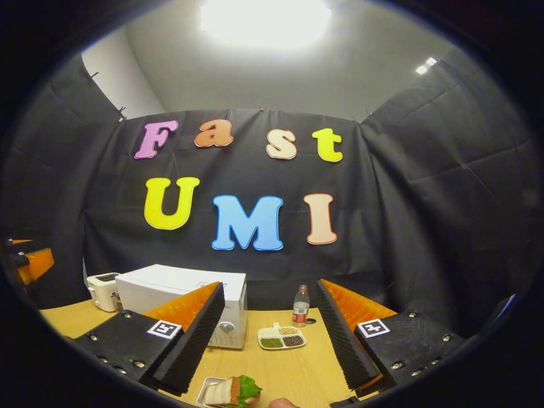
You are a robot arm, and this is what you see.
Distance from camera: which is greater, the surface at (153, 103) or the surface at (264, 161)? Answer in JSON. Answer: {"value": "surface at (153, 103)"}
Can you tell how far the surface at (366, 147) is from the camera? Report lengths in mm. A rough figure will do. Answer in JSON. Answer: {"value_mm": 1052}
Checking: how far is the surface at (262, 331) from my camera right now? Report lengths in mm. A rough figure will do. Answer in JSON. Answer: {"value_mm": 517}
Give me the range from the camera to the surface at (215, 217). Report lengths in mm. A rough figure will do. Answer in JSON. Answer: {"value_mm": 884}
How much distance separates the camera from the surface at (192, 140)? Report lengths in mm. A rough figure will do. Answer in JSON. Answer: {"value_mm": 982}
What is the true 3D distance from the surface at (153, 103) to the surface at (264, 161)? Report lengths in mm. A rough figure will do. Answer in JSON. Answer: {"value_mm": 2179}
